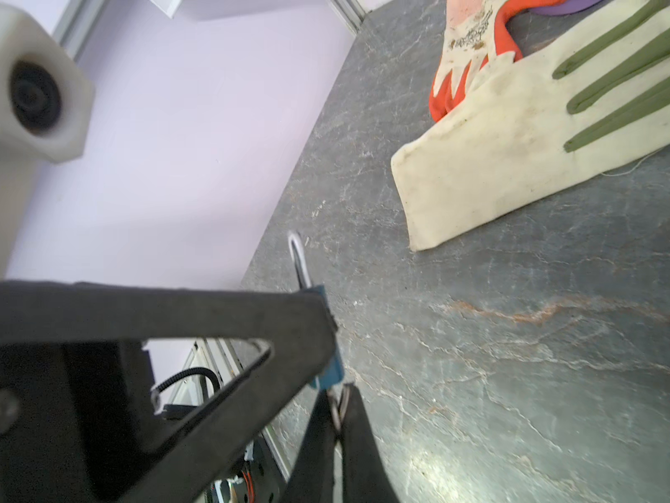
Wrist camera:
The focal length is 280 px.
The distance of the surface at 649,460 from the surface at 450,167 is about 9.8 in.
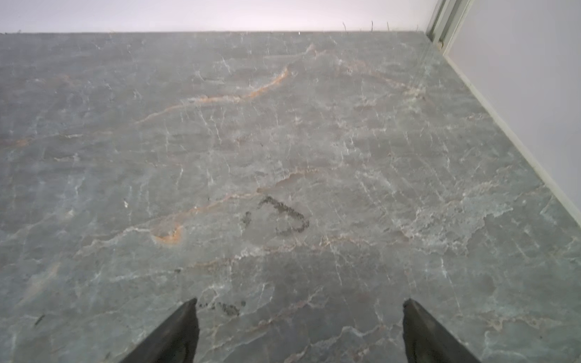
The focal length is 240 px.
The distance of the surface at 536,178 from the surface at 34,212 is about 16.0 in.
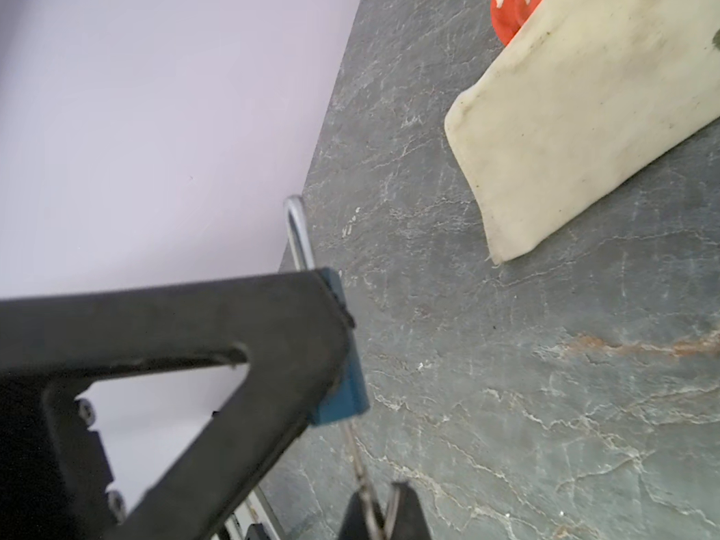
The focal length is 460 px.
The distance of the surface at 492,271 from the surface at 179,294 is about 10.3 in.
